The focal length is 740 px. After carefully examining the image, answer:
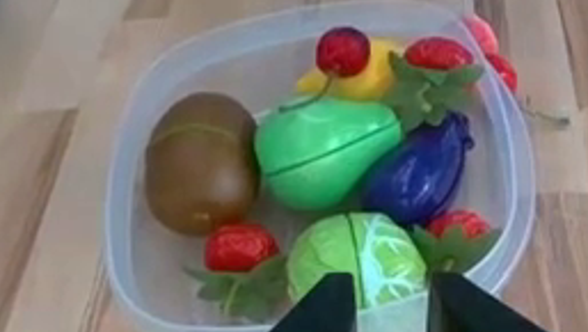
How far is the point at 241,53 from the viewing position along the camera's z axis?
1.340 ft

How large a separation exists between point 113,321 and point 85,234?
0.173ft

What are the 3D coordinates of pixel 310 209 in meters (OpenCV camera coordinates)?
(0.007, 0.018, 0.304)

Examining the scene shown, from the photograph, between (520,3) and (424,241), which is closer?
(424,241)

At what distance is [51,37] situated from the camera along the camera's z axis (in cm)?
46.9

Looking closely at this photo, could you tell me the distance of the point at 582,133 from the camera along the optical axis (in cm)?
33.8

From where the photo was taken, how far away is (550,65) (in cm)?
36.8

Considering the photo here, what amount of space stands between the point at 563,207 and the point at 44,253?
0.795 feet

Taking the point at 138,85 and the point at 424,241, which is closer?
the point at 424,241

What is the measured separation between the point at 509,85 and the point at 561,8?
7.5cm

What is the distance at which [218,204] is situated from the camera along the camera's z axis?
30.5 centimetres

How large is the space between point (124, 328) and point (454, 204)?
0.15 meters

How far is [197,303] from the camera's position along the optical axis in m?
0.33

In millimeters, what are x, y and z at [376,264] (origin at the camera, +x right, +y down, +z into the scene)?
(29, 34, 257)

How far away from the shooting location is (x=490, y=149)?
31.5 centimetres

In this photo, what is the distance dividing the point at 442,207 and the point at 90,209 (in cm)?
18.1

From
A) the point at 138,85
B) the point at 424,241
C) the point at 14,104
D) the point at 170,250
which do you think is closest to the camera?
the point at 424,241

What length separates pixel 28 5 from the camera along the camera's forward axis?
49.6 centimetres

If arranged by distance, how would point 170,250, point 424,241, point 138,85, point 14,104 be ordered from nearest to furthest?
point 424,241, point 170,250, point 138,85, point 14,104

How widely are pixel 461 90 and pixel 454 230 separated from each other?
6.4cm

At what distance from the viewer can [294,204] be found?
30.4 centimetres

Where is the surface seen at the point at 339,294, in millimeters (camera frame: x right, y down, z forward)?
(6, 17, 98)
